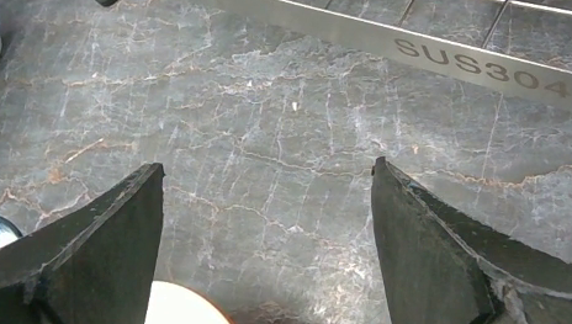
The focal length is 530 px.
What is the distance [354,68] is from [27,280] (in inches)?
9.36

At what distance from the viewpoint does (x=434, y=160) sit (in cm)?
25.3

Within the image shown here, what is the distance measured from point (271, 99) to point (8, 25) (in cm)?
29.3

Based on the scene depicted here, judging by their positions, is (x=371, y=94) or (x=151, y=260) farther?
(x=371, y=94)

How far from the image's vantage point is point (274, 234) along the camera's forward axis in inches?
10.90

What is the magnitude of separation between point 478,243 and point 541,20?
7.92 inches

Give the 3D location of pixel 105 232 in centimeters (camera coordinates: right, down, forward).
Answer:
(-3.3, 1.3, 9.8)

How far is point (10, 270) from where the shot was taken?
0.08 meters

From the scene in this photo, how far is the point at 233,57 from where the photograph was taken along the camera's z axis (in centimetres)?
32.8

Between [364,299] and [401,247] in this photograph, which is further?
[364,299]

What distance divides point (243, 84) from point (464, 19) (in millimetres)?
129

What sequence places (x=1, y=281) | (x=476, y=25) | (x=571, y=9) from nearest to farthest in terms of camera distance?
(x=1, y=281), (x=571, y=9), (x=476, y=25)

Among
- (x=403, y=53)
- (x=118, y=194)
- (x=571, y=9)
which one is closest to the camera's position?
(x=118, y=194)

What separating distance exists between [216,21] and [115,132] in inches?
3.93

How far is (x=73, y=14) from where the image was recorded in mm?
417

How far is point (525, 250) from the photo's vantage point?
0.294ft

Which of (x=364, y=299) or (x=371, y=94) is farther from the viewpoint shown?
(x=371, y=94)

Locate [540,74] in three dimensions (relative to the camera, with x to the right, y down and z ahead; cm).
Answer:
(8.3, -2.9, 17.3)

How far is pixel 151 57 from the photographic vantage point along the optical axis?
36.1 centimetres

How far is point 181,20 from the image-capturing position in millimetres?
359

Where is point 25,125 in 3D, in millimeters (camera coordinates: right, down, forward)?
(-197, -28, 396)

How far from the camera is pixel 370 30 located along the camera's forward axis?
0.21 meters

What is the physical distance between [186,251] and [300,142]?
87mm
